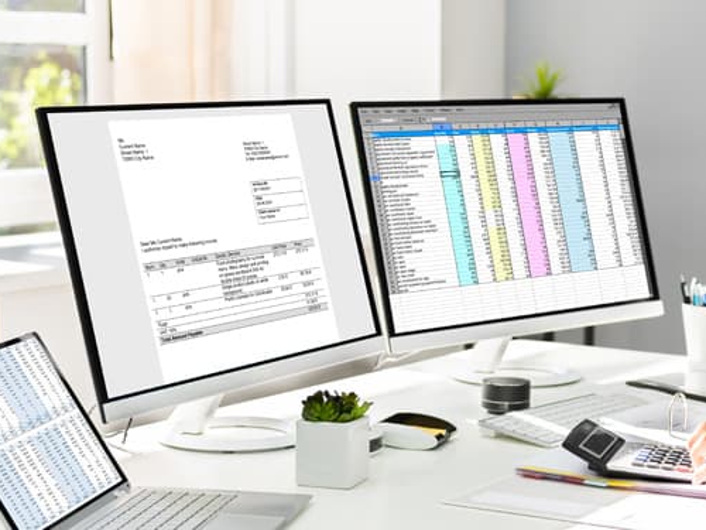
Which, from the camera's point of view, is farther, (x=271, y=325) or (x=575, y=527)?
(x=271, y=325)

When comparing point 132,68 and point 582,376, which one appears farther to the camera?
point 132,68

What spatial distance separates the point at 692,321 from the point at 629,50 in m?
1.53

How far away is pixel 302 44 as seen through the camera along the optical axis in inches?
157

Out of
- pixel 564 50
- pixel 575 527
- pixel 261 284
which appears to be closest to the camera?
pixel 575 527

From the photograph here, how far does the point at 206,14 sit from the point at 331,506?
2.33m

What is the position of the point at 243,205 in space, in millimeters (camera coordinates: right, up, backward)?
(-144, 78, -2019)

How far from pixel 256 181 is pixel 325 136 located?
0.18 meters

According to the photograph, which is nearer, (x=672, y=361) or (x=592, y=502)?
(x=592, y=502)

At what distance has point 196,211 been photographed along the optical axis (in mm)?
1954

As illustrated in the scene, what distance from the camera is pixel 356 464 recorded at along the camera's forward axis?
6.01 ft

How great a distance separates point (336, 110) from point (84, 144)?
2.13m

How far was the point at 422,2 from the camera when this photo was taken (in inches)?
150

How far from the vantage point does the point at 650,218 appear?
3957 millimetres

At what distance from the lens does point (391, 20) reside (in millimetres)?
3858

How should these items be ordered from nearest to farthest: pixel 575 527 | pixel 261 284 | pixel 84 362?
1. pixel 575 527
2. pixel 261 284
3. pixel 84 362

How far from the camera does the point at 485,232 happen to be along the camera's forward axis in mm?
2384

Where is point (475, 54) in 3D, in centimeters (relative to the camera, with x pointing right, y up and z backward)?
(32, 55, -397)

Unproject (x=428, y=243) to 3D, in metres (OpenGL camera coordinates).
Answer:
(0.12, 0.03, -2.33)

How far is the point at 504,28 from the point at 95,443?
104 inches

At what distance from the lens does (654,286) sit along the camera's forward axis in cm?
260

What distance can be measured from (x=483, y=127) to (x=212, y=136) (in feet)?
1.85

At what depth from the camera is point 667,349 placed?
398 cm
